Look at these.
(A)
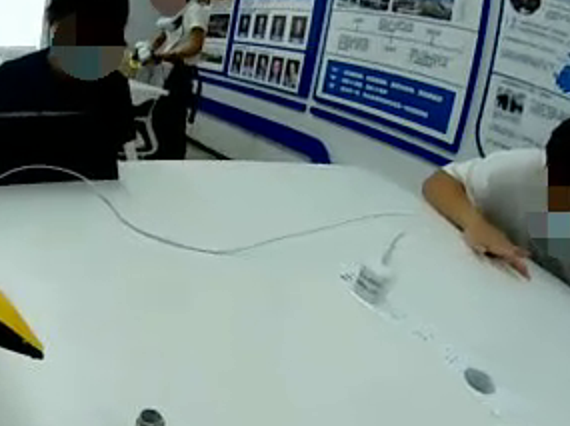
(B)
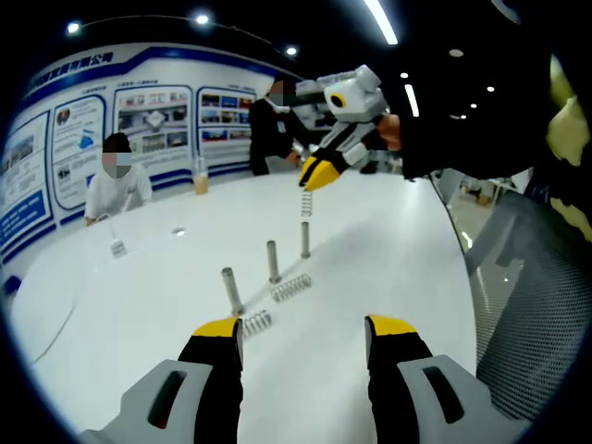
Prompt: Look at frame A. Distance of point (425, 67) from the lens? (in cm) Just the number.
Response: 226

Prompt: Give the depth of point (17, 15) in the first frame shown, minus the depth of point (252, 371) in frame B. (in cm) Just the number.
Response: 324

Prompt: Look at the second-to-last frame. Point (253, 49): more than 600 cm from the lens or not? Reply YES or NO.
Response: NO

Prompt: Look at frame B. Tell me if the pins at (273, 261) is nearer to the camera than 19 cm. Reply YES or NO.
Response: NO

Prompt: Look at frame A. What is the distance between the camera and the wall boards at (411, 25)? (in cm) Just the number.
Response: 228

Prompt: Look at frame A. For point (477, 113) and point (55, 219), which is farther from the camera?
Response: point (477, 113)

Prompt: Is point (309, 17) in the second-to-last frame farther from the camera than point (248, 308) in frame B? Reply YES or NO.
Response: YES

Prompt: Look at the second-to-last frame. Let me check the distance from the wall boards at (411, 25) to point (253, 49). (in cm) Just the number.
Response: 159

